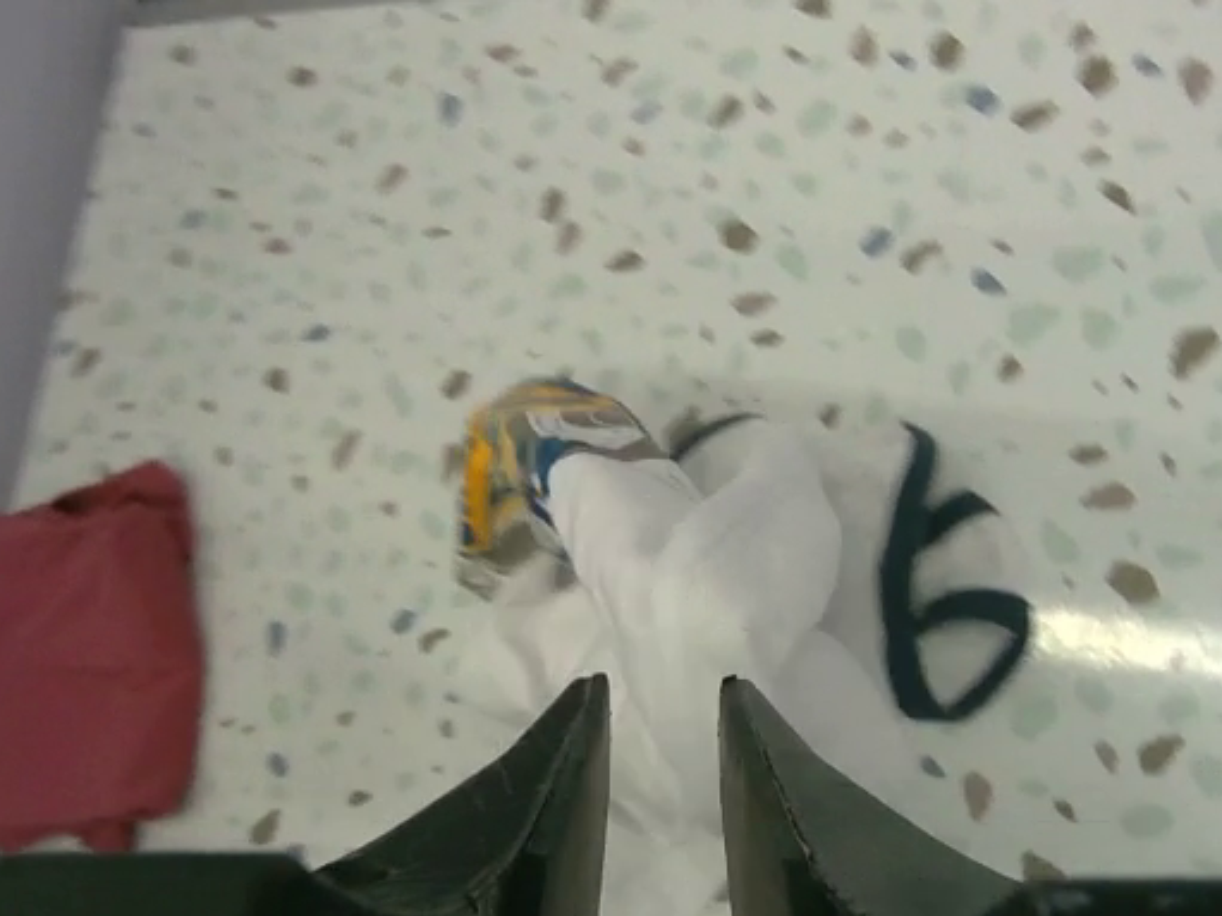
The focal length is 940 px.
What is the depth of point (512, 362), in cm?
51.3
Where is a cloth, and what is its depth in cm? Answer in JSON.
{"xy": [84, 682], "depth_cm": 56.7}
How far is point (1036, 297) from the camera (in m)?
0.421
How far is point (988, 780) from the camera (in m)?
0.403
